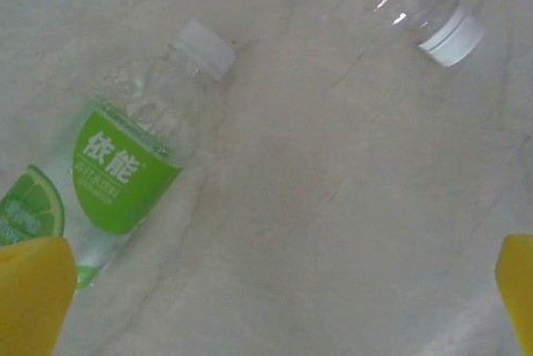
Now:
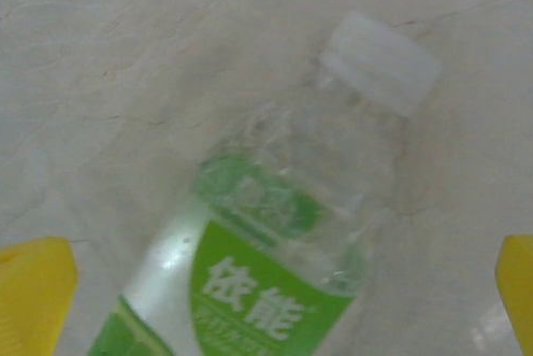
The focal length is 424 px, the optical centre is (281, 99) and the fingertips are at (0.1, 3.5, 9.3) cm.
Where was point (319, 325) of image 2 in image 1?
[147, 175]
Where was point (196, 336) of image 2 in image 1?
[73, 179]
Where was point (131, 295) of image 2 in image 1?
[37, 161]
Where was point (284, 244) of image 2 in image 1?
[134, 127]
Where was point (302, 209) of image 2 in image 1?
[149, 113]
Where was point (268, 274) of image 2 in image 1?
[122, 142]
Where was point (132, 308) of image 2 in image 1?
[36, 166]
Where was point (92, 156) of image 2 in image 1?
[16, 109]
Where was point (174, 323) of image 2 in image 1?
[61, 171]
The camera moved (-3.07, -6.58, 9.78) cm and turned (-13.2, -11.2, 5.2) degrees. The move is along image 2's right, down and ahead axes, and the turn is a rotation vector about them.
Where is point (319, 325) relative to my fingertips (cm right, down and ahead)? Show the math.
Match in image 1: (147, 175)
Lens distortion: small
Corrected for the turn = (147, 175) rotated by (13.2, 11.2, -5.2) degrees = (238, 83)
Parallax in y = 83 - 325 = -242 px
Pixels from centre = 83 - 99 = -16 px
Depth = (focal length * move down - pixels from centre * move ahead) / parallax = (424 * (-6.58) - (-16) * 9.78) / (-242) = (-2789.92 - (-156.48)) / (-242) = -2633.44 / (-242) = 10.9 cm
Right of the camera = (x - centre x) * depth / focal length = (319 - 281) * 10.9 / 424 = 1.0 cm
Down from the camera = (y - centre y) * depth / focal length = (325 - 99) * 10.9 / 424 = 5.8 cm
Offset = (right, down, depth) - fingertips = (1.0, 5.8, 10.9) - (0.1, 3.5, 9.3) = (0.9, 2.3, 1.6) cm
If I closed now, would that point be between the fingertips? no
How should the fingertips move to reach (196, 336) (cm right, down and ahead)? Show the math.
Match in image 1: (73, 179)
Lens distortion: small
Corrected for the turn = (73, 179) rotated by (13.2, 11.2, -5.2) degrees = (174, 91)
Parallax in y = 91 - 336 = -245 px
Pixels from centre = 91 - 99 = -8 px
Depth = (focal length * move down - pixels from centre * move ahead) / parallax = (424 * (-6.58) - (-8) * 9.78) / (-245) = (-2789.92 - (-78.24)) / (-245) = -2711.68 / (-245) = 11.1 cm
Right of the camera = (x - centre x) * depth / focal length = (196 - 281) * 11.1 / 424 = -2.2 cm
Down from the camera = (y - centre y) * depth / focal length = (336 - 99) * 11.1 / 424 = 6.2 cm
Offset = (right, down, depth) - fingertips = (-2.2, 6.2, 11.1) - (0.1, 3.5, 9.3) = (-2.3, 2.7, 1.8) cm
If I closed now, would that point be between the fingertips? no
